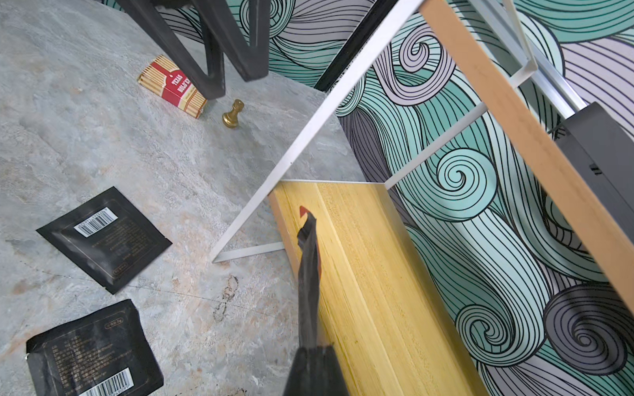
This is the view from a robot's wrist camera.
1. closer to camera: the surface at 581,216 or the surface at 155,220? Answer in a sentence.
For the surface at 581,216 versus the surface at 155,220, closer to the camera is the surface at 581,216.
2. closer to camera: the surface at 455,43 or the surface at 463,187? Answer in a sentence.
For the surface at 455,43 versus the surface at 463,187, closer to the camera is the surface at 455,43.
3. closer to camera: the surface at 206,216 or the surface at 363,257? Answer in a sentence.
For the surface at 206,216 versus the surface at 363,257, closer to the camera is the surface at 363,257.
